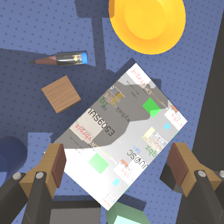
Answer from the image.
Question: Tell me the distance between the block @ (61,94) and the box @ (75,212). Report lengths in centimeters.
Answer: ~18.0 centimetres

Question: I want to know how far the box @ (75,212) is from the camera. Report lengths in centimeters.
Answer: ~22.7 centimetres

Question: What's the camera's distance to the marker @ (63,59) (centimeters)?
Answer: ~22.5 centimetres

Question: Quick one: depth of the block @ (61,94) (centimeters)?
Answer: ~20.4 centimetres

Question: What's the depth of point (21,106) in this frame (centimeters)?
Answer: ~22.8 centimetres

